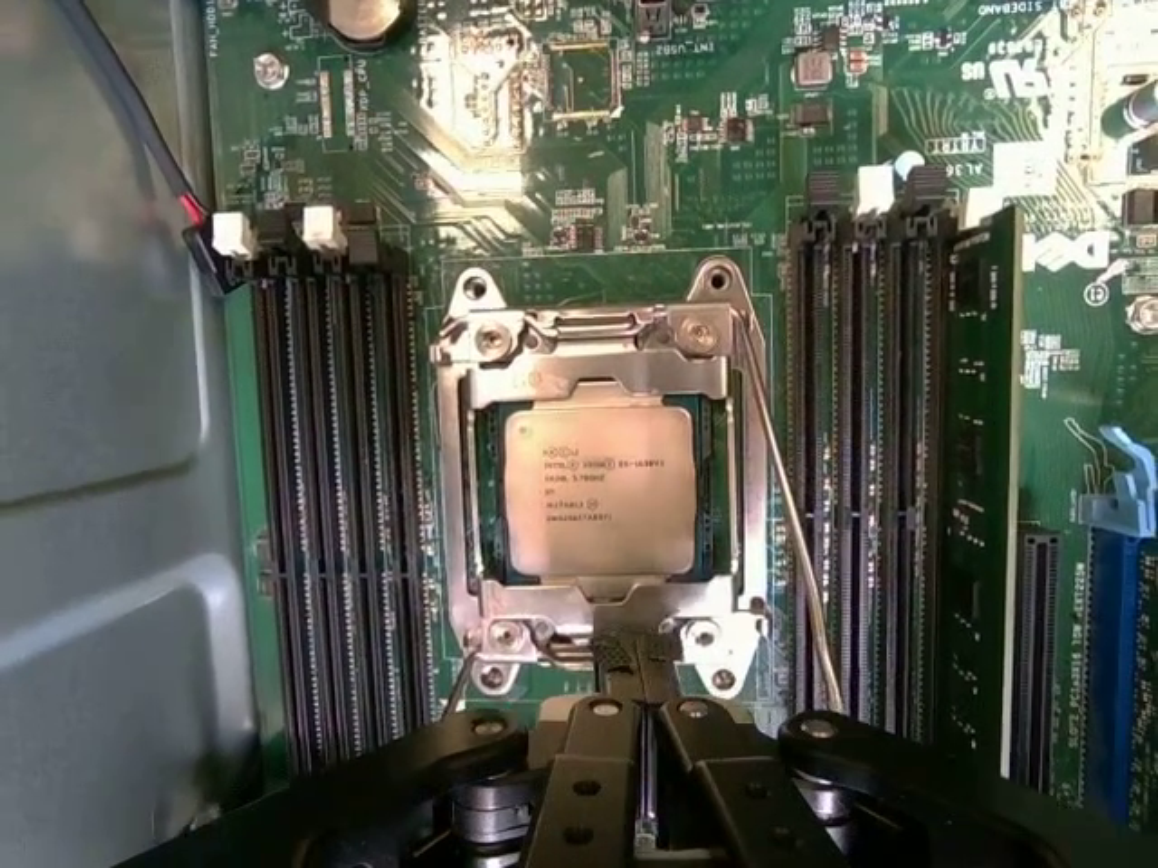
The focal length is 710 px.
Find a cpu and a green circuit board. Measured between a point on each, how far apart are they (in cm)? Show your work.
Cpu: pixel (597, 490), depth ≈ 16.3 cm
Green circuit board: pixel (543, 217), depth ≈ 16.6 cm
Offset across the image ≈ 6.5 cm
Depth offset = 16.6 − 16.3 = 0.3 cm
Total distance = √(offset across the image² + depth offset²) = √(6.5² + 0.3²) = 6.5 cm
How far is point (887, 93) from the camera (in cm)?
15.6
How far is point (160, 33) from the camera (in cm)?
15.6
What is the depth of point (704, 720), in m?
0.107
